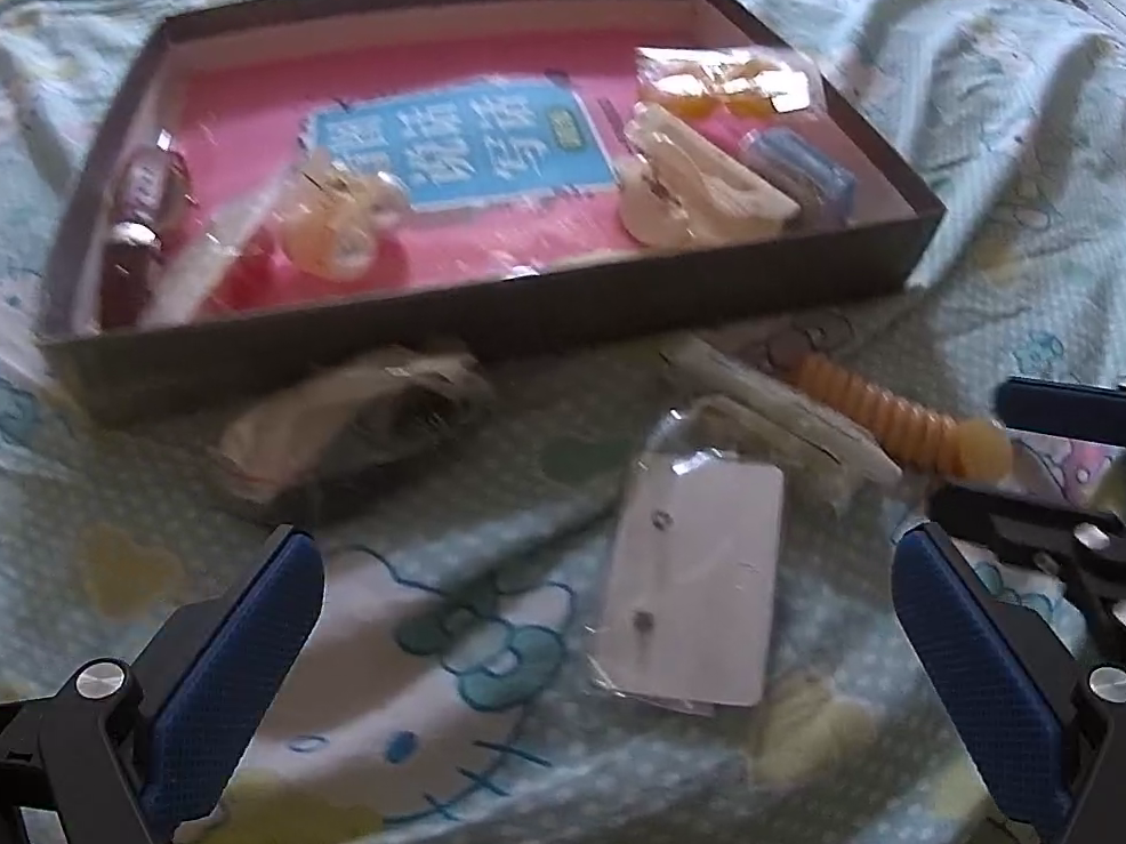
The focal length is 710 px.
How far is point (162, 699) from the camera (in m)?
0.062
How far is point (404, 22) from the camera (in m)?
0.328
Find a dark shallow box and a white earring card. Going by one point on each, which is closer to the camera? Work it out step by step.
Dark shallow box: at (514, 313), depth ~ 19.3 cm
White earring card: at (697, 587), depth ~ 15.8 cm
Comparison: 15.8 < 19.3
Answer: white earring card
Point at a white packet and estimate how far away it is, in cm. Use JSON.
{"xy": [788, 416], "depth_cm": 18.5}
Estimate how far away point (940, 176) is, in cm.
32.2
